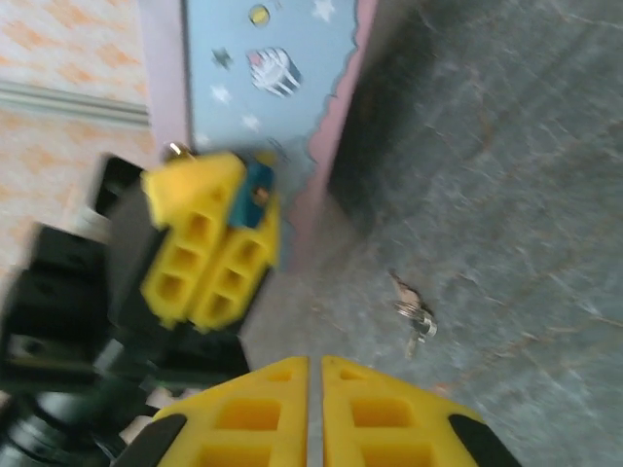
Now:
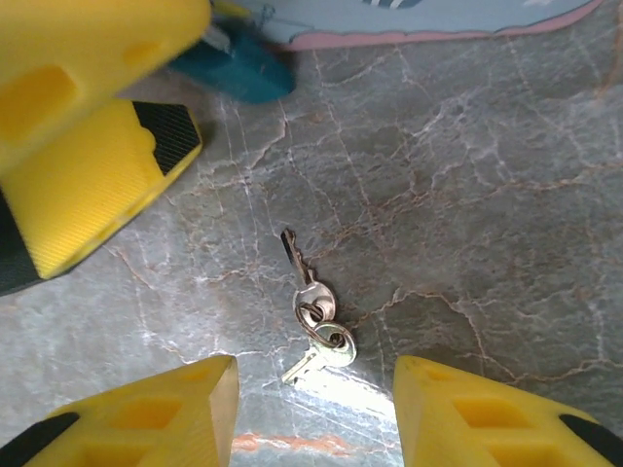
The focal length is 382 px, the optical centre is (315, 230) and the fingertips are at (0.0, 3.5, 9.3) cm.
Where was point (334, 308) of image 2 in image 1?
[418, 302]
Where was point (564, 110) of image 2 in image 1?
[476, 163]
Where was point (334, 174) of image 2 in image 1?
[401, 232]
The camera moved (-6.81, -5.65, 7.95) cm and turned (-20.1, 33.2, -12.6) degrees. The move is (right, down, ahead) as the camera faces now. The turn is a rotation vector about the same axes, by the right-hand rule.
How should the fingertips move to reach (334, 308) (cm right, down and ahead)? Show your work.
Same point in image 1: (418, 302)
Lens distortion: small
Corrected for the turn = (418, 302) rotated by (20.1, -33.2, 12.6) degrees = (186, 159)
Parallax in y = 159 - 308 = -149 px
Pixels from centre = 159 - 230 = -71 px
Depth = (focal length · move down - pixels from centre · move ahead) / parallax = (382 · (-5.65) - (-71) · 7.95) / (-149) = (-2158.3 - (-564.45)) / (-149) = -1593.85 / (-149) = 10.7 cm
Right of the camera = (x - centre x) · depth / focal length = (334 - 315) · 10.7 / 382 = 0.5 cm
Down from the camera = (y - centre y) · depth / focal length = (308 - 230) · 10.7 / 382 = 2.2 cm
From the fingertips = (right, down, depth) - fingertips = (0.5, 2.2, 10.7) - (0.0, 3.5, 9.3) = (0.5, -1.3, 1.4) cm
Between the fingers? no
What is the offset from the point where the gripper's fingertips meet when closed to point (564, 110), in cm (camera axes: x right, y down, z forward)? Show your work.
Same point in image 1: (476, 163)
Lens distortion: small
Corrected for the turn = (476, 163) rotated by (20.1, -33.2, 12.6) degrees = (276, 34)
Parallax in x = 276 - 564 = -288 px
Pixels from centre = 276 - 315 = -39 px
Depth = (focal length · move right - pixels from centre · move ahead) / parallax = (382 · (-6.81) - (-39) · 7.95) / (-288) = (-2601.42 - (-310.05)) / (-288) = -2291.37 / (-288) = 8.0 cm
Right of the camera = (x - centre x) · depth / focal length = (564 - 315) · 8.0 / 382 = 5.2 cm
Down from the camera = (y - centre y) · depth / focal length = (110 - 230) · 8.0 / 382 = -2.5 cm
From the fingertips = (right, down, depth) - fingertips = (5.2, -2.5, 8.0) - (0.0, 3.5, 9.3) = (5.2, -6.0, -1.3) cm
Between the fingers? no
